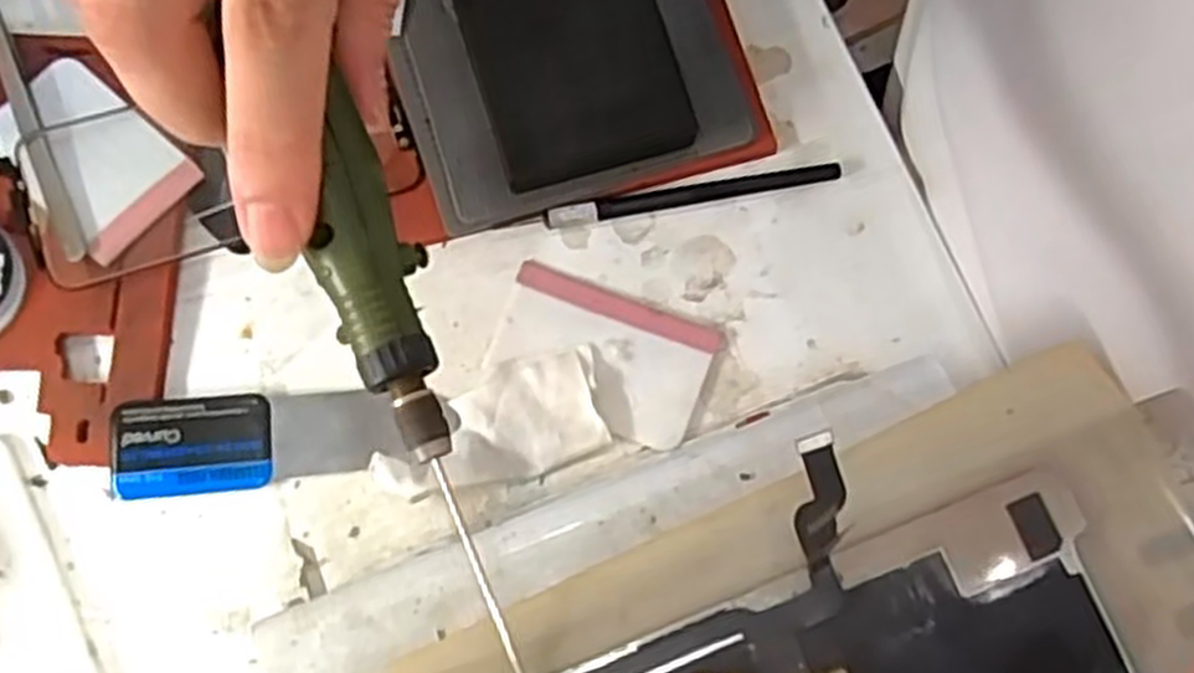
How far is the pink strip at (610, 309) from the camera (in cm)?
37.6
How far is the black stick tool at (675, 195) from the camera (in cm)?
38.8
